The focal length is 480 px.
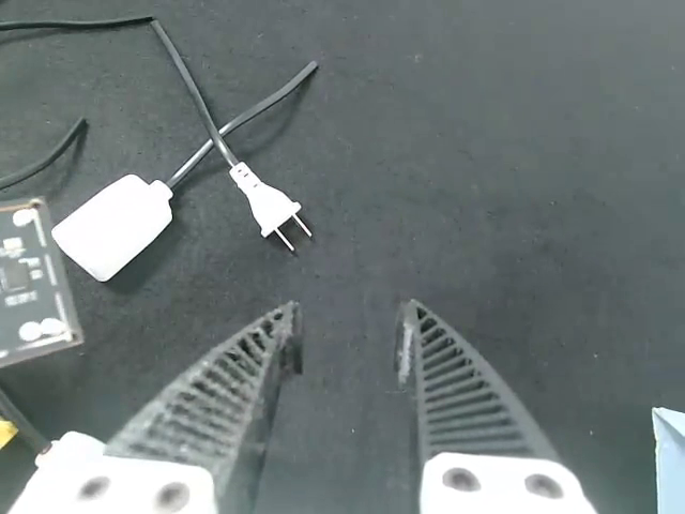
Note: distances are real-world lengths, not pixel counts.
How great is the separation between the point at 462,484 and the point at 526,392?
0.590ft

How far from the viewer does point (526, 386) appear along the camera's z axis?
23.9 cm

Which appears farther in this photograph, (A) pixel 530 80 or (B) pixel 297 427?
(A) pixel 530 80

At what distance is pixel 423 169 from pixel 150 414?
219 mm

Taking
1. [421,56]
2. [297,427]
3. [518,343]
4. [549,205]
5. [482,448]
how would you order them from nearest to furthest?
[482,448], [297,427], [518,343], [549,205], [421,56]

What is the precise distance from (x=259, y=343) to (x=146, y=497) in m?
0.046

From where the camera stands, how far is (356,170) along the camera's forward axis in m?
0.272

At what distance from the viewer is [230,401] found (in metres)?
0.095

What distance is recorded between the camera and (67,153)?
10.12 inches

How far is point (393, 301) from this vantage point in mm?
247

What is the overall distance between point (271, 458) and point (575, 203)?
0.213 meters

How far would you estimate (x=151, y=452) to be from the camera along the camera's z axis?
0.271ft

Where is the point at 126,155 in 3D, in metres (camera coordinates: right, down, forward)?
(-0.112, -0.050, 0.260)

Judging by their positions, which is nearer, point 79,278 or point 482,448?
point 482,448

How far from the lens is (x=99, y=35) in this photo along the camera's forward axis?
28.6 cm

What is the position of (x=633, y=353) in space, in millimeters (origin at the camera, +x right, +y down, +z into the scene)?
(152, 53, 251)

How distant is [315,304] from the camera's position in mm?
242

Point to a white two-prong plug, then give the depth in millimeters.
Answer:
(267, 207), 253 millimeters
